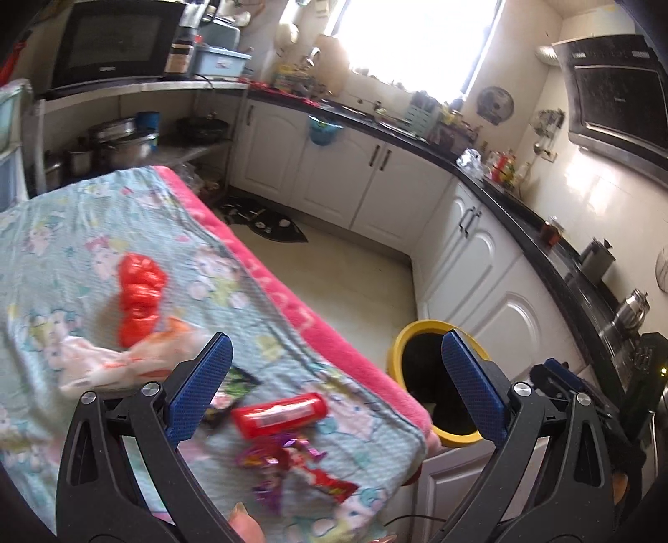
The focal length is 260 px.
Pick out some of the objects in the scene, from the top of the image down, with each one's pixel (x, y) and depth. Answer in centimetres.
- red plastic bag: [142, 282], 23.2 cm
- yellow trash can: [414, 361], 53.6 cm
- green black snack packet: [238, 383], 23.0 cm
- red cylindrical package: [267, 419], 18.9 cm

